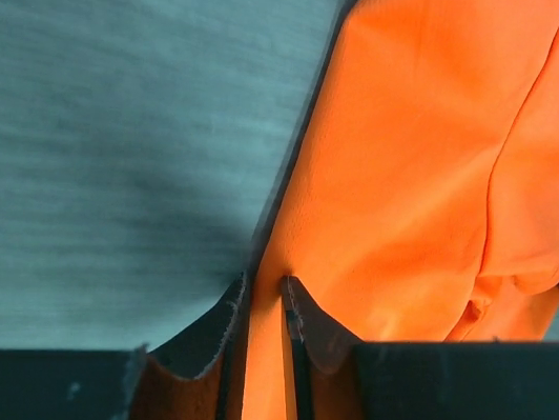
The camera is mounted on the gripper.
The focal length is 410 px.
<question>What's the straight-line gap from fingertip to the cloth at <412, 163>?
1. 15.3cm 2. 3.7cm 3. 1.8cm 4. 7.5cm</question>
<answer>4</answer>
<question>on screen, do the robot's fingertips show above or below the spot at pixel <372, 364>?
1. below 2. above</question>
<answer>2</answer>
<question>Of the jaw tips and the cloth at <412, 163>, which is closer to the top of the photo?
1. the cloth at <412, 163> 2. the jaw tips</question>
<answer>1</answer>
